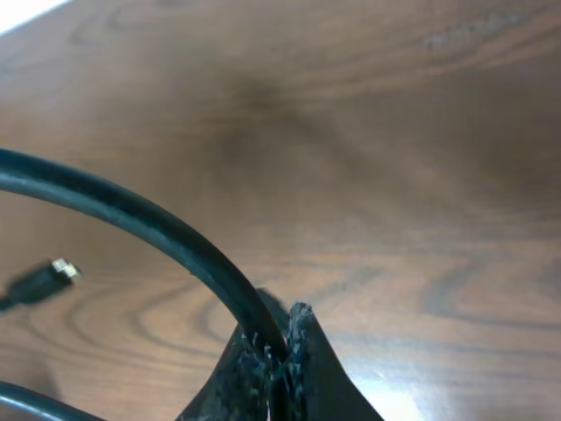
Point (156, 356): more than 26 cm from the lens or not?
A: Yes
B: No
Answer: A
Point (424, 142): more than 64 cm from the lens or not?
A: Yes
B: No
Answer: B
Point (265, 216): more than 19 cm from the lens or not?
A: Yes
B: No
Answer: A
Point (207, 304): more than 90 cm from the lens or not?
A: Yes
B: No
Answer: B
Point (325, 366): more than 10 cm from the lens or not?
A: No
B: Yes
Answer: A
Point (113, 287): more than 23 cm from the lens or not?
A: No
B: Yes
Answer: B
